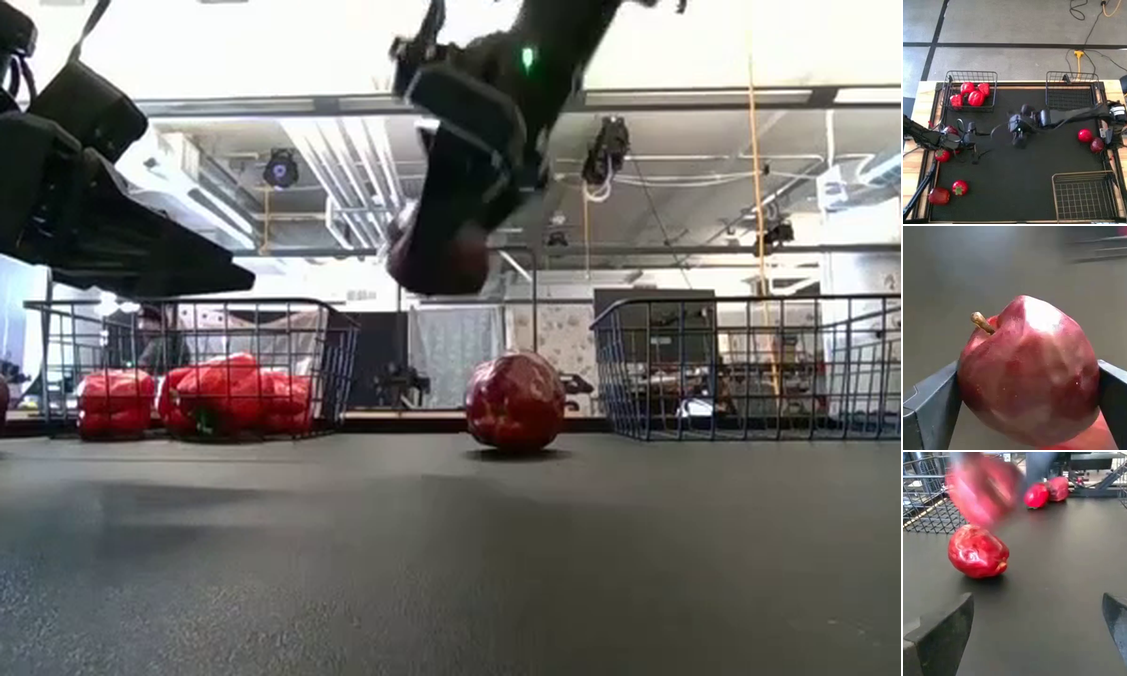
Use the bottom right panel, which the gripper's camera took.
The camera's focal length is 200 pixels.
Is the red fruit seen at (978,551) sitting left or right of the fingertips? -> left
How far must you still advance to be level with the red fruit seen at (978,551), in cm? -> approx. 16.0 cm
